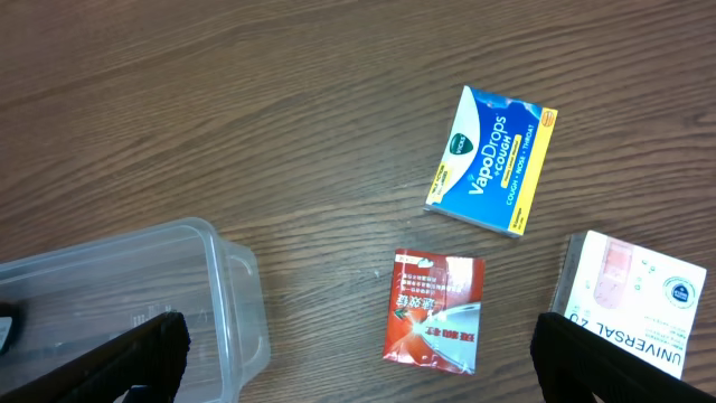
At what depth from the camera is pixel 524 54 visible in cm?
34.8

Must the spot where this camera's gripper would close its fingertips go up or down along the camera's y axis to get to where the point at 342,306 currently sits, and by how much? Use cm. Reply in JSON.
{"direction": "down", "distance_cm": 5.9}

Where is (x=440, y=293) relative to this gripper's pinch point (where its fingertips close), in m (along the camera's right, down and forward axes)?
(0.067, 0.038, 0.188)

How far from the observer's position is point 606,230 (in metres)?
0.304

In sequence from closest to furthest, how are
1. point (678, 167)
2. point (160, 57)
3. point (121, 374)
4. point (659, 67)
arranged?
point (121, 374), point (678, 167), point (659, 67), point (160, 57)

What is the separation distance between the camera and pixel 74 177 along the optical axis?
388 millimetres

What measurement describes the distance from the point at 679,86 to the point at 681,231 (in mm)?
131

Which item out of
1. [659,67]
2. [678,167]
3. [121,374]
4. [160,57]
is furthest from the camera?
[160,57]

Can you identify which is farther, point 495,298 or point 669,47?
point 669,47

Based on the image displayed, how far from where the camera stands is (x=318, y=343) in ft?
1.037

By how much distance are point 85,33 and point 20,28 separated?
9.2 cm

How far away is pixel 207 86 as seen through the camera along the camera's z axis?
15.34 inches

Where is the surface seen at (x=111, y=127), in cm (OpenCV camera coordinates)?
(-26.8, -8.0, 39.6)

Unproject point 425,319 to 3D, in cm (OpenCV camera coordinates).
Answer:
(5.5, 9.2, 27.9)

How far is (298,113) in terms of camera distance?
0.368 metres

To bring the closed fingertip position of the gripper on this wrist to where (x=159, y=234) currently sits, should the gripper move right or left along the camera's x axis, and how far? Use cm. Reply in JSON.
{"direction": "left", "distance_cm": 13.5}

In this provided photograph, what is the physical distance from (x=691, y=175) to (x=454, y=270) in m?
0.221

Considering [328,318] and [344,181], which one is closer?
[328,318]

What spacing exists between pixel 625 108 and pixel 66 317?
1.852 ft

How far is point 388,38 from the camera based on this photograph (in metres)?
0.372

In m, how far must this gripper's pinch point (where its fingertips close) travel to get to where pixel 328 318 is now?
0.236

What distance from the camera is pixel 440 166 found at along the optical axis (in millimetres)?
305

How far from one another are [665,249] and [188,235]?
374 mm

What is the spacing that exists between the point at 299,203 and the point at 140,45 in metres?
0.275

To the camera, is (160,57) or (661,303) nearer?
(661,303)

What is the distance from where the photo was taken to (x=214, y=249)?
251mm

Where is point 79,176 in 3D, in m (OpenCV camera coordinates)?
(-0.296, -0.025, 0.387)
